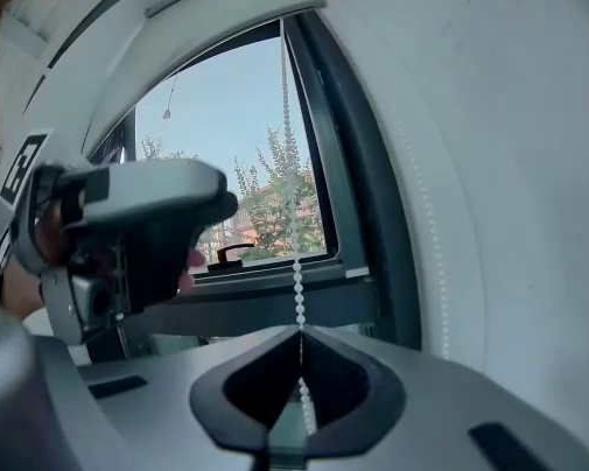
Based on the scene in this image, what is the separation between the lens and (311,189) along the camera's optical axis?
0.461 meters

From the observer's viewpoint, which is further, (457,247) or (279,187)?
(279,187)

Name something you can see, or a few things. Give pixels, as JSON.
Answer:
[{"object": "chain", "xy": [297, 275]}]

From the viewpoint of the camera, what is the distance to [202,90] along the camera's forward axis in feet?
1.554

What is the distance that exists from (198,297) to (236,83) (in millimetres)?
631

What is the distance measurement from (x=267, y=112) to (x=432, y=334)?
614 millimetres

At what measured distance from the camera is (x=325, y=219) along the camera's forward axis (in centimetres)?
45.5

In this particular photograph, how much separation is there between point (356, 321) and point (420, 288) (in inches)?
4.23

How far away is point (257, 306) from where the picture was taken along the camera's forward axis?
0.258m

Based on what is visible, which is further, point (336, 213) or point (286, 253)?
point (286, 253)

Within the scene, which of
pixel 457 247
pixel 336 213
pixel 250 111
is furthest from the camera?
pixel 250 111

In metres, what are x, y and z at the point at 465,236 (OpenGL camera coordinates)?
(0.129, 0.000, -0.099)

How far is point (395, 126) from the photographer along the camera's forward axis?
166 mm

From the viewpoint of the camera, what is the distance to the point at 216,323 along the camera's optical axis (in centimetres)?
26.7

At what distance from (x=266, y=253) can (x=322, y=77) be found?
0.447 m

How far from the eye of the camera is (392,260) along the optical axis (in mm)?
187

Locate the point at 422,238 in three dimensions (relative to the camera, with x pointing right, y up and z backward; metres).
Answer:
(0.138, -0.003, -0.163)

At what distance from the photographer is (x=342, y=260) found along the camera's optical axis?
23.3cm
